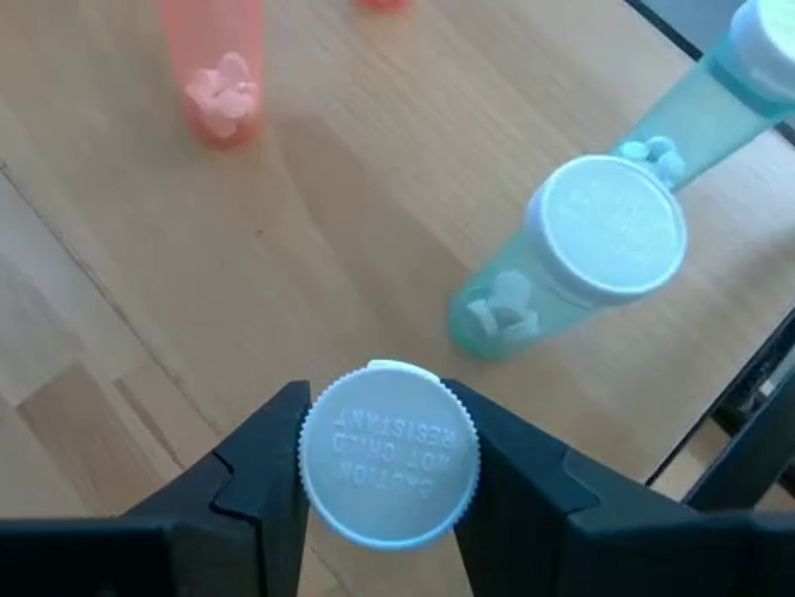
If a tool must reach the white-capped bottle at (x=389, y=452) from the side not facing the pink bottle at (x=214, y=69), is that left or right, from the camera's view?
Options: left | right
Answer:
right
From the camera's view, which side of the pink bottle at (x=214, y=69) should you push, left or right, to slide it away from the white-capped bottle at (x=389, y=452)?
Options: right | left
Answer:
right
